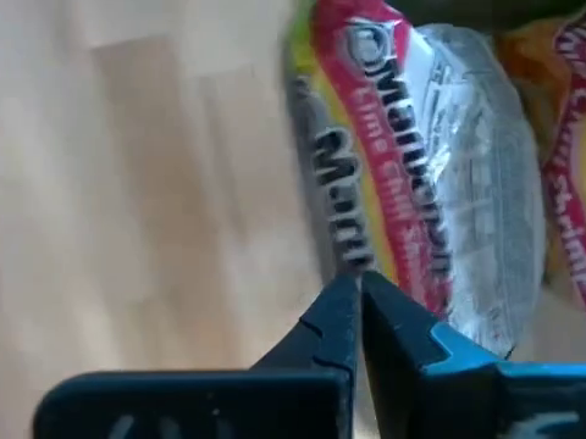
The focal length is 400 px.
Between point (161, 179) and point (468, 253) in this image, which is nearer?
point (468, 253)

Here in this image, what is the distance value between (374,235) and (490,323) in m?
0.052

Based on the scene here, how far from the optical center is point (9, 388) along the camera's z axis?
8.36 inches

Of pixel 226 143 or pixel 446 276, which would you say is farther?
pixel 226 143

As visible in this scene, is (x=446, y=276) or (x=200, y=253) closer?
(x=446, y=276)

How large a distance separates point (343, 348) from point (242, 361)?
0.499 ft

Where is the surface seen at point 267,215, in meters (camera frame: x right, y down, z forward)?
(-0.011, -0.002, 0.191)

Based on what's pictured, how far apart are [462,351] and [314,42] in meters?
0.077

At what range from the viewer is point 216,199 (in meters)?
0.191

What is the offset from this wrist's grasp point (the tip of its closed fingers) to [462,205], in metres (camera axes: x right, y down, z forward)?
(0.030, -0.023, 0.003)

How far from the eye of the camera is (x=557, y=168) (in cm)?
12.2

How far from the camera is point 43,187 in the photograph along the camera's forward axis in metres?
0.194

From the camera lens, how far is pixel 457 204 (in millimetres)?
110

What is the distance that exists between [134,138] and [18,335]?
11.7cm

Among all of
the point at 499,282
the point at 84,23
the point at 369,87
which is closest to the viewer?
the point at 369,87

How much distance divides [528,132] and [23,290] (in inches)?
9.11

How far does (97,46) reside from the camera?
183 millimetres

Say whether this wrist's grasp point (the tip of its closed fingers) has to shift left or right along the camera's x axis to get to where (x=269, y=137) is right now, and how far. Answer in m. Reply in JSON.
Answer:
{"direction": "left", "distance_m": 0.030}

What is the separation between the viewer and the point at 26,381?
0.693 ft

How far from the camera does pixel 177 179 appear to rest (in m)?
0.191

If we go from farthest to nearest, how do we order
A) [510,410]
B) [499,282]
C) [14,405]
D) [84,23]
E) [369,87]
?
[14,405] > [84,23] > [499,282] > [369,87] > [510,410]

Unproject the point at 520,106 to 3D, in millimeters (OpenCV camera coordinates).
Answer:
(73, -36, 121)

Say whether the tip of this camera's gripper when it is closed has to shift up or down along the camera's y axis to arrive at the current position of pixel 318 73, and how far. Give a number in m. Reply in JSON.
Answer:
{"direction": "up", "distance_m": 0.055}

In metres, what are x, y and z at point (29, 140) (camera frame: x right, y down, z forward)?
(-0.121, -0.036, 0.191)

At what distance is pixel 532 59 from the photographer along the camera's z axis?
0.127 m

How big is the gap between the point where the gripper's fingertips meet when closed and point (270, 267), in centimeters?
9.2

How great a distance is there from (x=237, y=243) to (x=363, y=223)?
10.1 centimetres
